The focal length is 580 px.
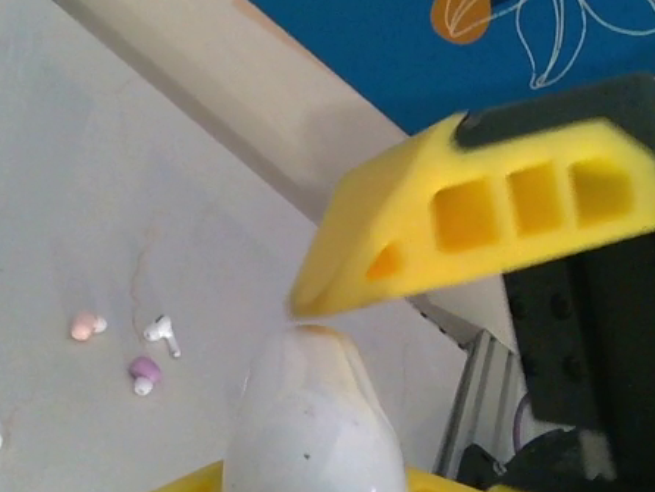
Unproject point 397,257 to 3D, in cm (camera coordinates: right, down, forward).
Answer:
(1.1, 0.2, 9.3)

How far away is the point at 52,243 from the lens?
434mm

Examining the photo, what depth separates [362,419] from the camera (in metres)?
0.067

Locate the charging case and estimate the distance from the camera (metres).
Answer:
[315,478], 0.058 metres

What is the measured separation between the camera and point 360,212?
0.324 ft

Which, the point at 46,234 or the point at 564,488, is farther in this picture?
the point at 46,234

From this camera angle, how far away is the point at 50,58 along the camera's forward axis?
0.607 meters

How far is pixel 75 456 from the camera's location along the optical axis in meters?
0.329

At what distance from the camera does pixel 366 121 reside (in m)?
0.693

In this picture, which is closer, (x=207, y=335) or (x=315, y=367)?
(x=315, y=367)

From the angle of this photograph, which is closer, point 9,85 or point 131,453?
point 131,453

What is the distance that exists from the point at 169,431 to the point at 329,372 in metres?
0.332

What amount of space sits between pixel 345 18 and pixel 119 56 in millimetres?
302

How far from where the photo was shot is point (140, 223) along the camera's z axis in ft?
1.657

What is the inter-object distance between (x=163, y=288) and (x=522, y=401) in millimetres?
429

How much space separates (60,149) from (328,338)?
497mm

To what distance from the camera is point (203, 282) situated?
19.62 inches

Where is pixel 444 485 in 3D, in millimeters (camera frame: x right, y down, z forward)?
(17, 34, 80)
